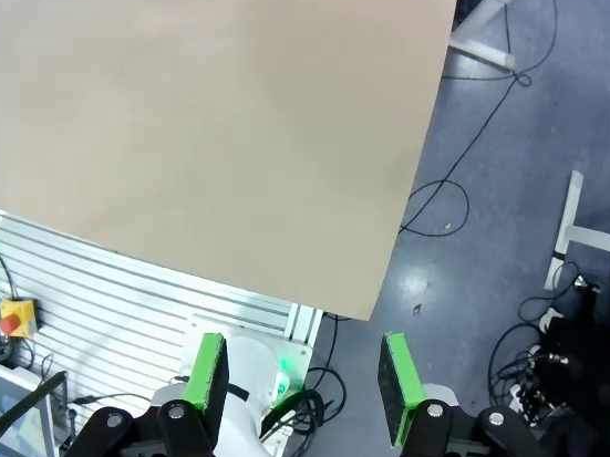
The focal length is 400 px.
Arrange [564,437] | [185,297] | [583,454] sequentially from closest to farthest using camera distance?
[185,297] → [583,454] → [564,437]

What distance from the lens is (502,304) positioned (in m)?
1.48

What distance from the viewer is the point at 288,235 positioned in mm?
568

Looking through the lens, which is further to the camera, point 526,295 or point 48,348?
point 526,295

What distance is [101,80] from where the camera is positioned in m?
0.55

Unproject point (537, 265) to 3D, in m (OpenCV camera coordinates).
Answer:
(0.958, 0.145, 1.455)

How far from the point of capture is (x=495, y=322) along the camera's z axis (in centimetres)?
148.8

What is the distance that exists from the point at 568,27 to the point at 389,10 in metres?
1.43

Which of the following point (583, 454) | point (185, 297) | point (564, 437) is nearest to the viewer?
point (185, 297)

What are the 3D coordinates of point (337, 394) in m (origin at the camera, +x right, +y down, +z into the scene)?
(0.133, 0.683, 1.551)

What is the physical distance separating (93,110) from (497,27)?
1.51 m

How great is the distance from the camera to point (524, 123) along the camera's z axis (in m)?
1.39

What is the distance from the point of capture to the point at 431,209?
144.4 centimetres

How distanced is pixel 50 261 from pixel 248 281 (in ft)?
1.58

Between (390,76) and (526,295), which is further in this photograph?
(526,295)

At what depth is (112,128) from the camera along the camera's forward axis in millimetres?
556

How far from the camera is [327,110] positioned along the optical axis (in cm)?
54.7

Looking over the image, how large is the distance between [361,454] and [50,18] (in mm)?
1875

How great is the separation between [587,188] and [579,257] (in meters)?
0.30

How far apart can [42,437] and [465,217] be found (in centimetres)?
153.6

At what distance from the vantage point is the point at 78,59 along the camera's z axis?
54.4 centimetres

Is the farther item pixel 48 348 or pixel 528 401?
pixel 528 401

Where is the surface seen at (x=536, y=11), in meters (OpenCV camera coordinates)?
(0.986, -0.937, 1.331)
